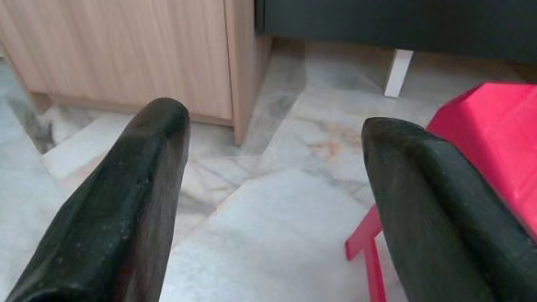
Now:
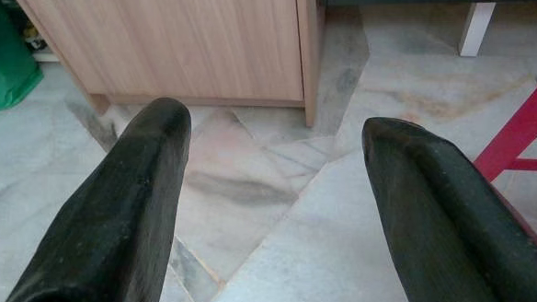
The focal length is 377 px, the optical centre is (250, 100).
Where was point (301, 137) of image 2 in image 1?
[229, 154]
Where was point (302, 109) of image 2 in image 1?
[232, 127]
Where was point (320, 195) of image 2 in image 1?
[236, 209]
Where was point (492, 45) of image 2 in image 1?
[414, 89]
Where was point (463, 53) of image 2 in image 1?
[387, 94]
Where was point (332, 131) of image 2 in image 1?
[258, 151]
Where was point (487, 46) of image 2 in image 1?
[407, 89]
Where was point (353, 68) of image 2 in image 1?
[288, 96]
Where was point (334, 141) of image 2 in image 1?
[258, 160]
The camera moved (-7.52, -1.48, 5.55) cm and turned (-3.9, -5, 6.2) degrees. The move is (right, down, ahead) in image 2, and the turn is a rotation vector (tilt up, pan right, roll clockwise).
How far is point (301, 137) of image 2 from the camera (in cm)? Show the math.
Same point in image 1: (229, 154)
Lens distortion: small
Corrected for the turn = (229, 154) rotated by (3.9, 5, -6.2) degrees = (266, 128)
Parallax in x = 266 - 301 = -35 px
Pixels from centre = 266 - 250 = 16 px
Depth = (focal length * move right - pixels from centre * move ahead) / parallax = (377 * (-7.52) - 16 * 5.55) / (-35) = (-2835.04 - 88.8) / (-35) = -2923.84 / (-35) = 83.5 cm
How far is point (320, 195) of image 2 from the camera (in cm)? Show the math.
Same point in image 1: (236, 209)
Lens distortion: small
Corrected for the turn = (236, 209) rotated by (3.9, 5, -6.2) degrees = (279, 181)
Parallax in x = 279 - 320 = -41 px
Pixels from centre = 279 - 250 = 29 px
Depth = (focal length * move right - pixels from centre * move ahead) / parallax = (377 * (-7.52) - 29 * 5.55) / (-41) = (-2835.04 - 160.95) / (-41) = -2995.99 / (-41) = 73.1 cm
